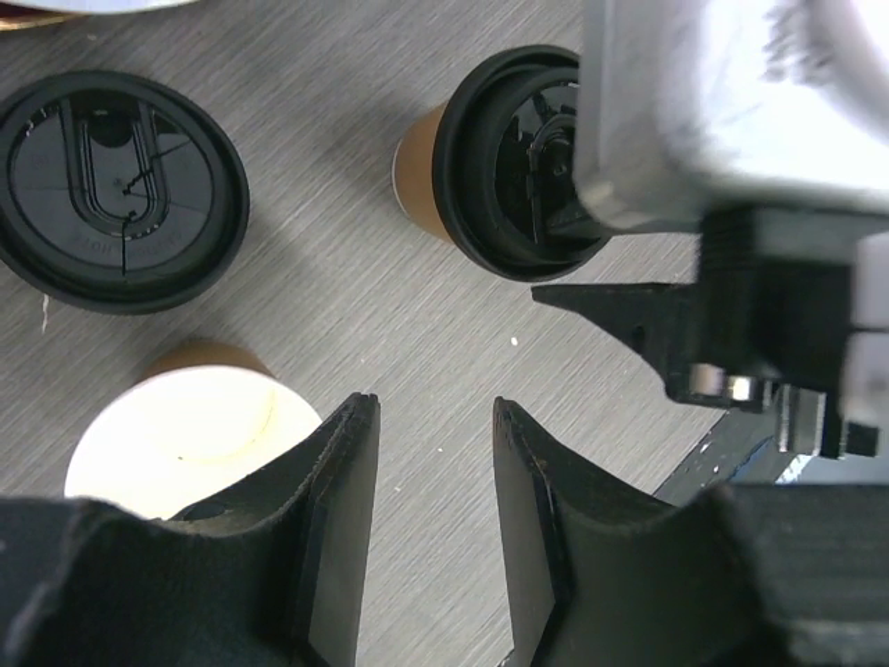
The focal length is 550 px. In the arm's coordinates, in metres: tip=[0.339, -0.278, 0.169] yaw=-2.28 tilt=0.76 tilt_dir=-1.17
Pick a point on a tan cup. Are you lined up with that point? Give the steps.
Tan cup: at (411, 167)
Spot straight below the gripper: (321, 314)
Gap right in the image ≈ 0.035 m
Gap up in the image ≈ 0.072 m
Image right, in the arm's axes = (cos(yaw), sin(yaw)) = (cos(-2.28), sin(-2.28)) = (-0.651, -0.759)
Image up, in the arm's axes = (-sin(yaw), cos(yaw)) = (0.759, -0.651)
Move = gap right · image right + gap up · image up = 0.035 · (-0.651, -0.759) + 0.072 · (0.759, -0.651) = (0.032, -0.073) m
New position = tip + move = (0.339, -0.278) + (0.032, -0.073) = (0.371, -0.351) m
Distance to move = √(0.032² + (-0.073)²) = 0.080 m
Lined up (within 0.02 m)? 0.080 ≥ 0.02, so no
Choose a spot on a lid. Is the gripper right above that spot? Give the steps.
Lid: at (125, 200)
Spot straight below the gripper: (321, 314)
Gap right in the image ≈ -0.078 m
Gap up in the image ≈ 0.056 m
Image right, in the arm's axes = (cos(yaw), sin(yaw)) = (cos(-2.28), sin(-2.28)) = (-0.651, -0.759)
Image up, in the arm's axes = (-sin(yaw), cos(yaw)) = (0.759, -0.651)
Move = gap right · image right + gap up · image up = -0.078 · (-0.651, -0.759) + 0.056 · (0.759, -0.651) = (0.093, 0.023) m
New position = tip + move = (0.339, -0.278) + (0.093, 0.023) = (0.432, -0.255) m
Distance to move = √(0.093² + 0.023²) = 0.096 m
Lined up (within 0.02 m)? 0.096 ≥ 0.02, so no
